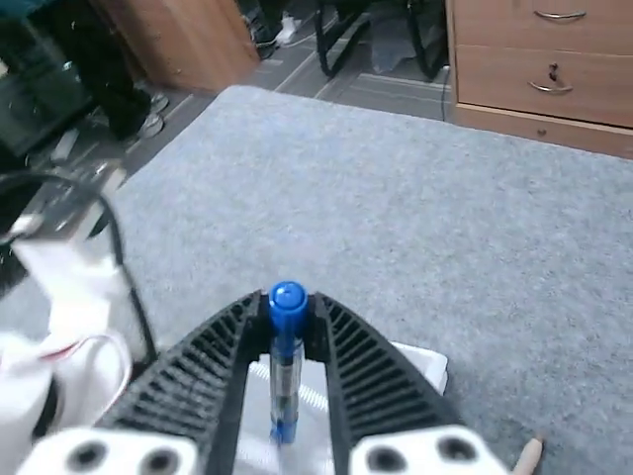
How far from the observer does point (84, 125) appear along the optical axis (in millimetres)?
2202

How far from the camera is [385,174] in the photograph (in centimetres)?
50.5

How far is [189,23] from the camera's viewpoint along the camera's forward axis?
174.5 centimetres

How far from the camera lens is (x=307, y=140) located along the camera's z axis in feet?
1.907

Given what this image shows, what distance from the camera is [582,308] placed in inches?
14.15

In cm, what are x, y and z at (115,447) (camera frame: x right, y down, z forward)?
(-3.2, 3.5, 7.4)

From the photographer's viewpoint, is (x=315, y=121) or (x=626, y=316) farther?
(x=315, y=121)

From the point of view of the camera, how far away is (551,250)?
39.5 centimetres

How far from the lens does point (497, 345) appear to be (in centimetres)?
36.2

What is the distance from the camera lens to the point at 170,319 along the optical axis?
47.6 cm

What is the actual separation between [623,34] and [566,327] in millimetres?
848

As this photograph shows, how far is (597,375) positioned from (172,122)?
1.923 metres

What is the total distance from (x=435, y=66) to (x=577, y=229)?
134.5 cm

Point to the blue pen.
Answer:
[283,377]

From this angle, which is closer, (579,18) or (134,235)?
(134,235)

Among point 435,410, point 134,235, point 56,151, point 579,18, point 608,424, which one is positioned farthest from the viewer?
point 56,151

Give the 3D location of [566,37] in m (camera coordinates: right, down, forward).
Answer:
(0.556, -0.426, 0.980)

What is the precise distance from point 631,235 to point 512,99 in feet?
2.975
